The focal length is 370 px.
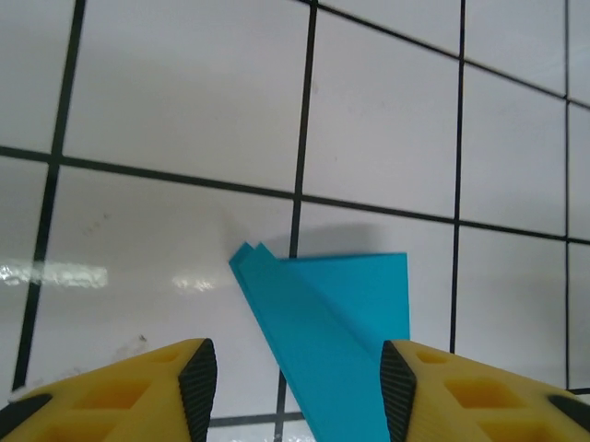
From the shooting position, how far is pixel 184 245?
15.2 cm

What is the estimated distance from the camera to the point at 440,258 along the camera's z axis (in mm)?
203

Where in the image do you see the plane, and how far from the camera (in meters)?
[332,322], 0.161 meters

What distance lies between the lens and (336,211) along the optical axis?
7.11 inches

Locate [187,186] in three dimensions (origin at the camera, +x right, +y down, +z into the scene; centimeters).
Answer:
(-4.5, -1.6, 15.4)

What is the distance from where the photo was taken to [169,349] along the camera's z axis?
83 mm

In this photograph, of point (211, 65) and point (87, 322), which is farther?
point (211, 65)

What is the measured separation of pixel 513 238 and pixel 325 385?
152 mm

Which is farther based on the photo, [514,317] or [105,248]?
[514,317]

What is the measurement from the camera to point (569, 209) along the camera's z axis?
0.819 ft

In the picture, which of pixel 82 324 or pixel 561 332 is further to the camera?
pixel 561 332

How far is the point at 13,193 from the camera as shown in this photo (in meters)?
0.131

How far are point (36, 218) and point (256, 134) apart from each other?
9.4cm

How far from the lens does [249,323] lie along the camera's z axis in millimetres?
160

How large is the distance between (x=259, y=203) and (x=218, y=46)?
0.074 meters

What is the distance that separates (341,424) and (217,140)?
140 mm

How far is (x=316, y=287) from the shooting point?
0.165 metres

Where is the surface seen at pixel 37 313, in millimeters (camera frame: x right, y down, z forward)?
(-93, 33, 131)
